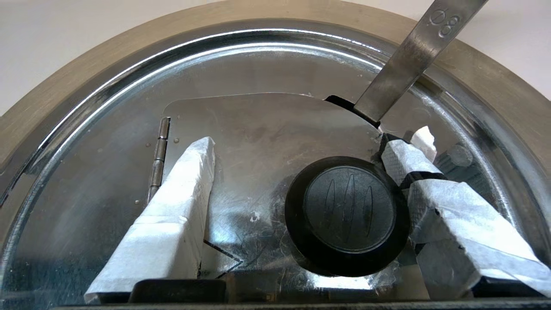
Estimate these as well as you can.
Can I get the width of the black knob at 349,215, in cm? 4.1 cm
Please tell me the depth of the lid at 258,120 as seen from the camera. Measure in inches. 5.1 in
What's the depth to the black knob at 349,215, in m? 0.090 m
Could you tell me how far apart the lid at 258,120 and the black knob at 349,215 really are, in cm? 6.2 cm
